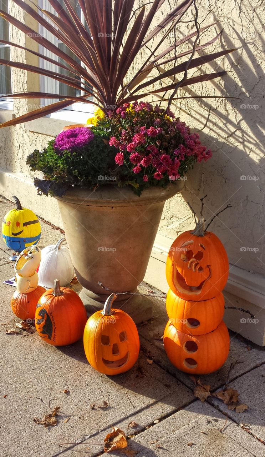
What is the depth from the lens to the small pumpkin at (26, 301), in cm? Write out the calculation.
Edges: (38, 285), (24, 321)
Real size across the view ≈ 28.0 cm
Apparent size = √((38 − 24)² + (321 − 285)²) = 39 px
Focal length ≈ 400 px
Distance from the camera = focal length × real size ÷ apparent size = 400 × 28.0 ÷ 39 = 287.2 cm
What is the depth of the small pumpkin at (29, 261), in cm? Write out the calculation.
Edges: (28, 247), (28, 277)
Real size across the view ≈ 21.9 cm
Apparent size = 277 − 247 = 30 px
Distance from the camera = focal length × real size ÷ apparent size = 400 × 21.9 ÷ 30 = 292.0 cm
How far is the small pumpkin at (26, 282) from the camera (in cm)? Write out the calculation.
Edges: (15, 281), (38, 281)
Real size across the view ≈ 16.7 cm
Apparent size = 38 − 15 = 23 px
Distance from the camera = focal length × real size ÷ apparent size = 400 × 16.7 ÷ 23 = 290.4 cm
